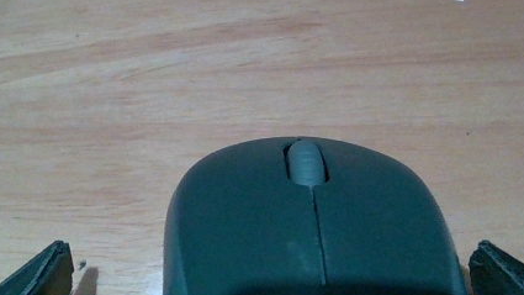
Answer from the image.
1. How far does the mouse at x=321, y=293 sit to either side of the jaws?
Measured sideways from the fingers, the position of the mouse at x=321, y=293 is 0.8cm right.
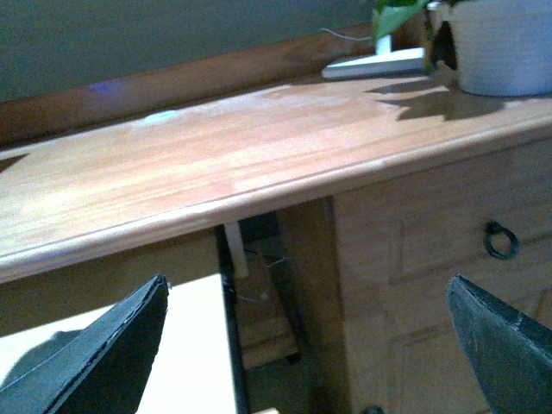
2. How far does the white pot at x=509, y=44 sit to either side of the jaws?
Measured sideways from the fingers, the position of the white pot at x=509, y=44 is 25.9cm right.
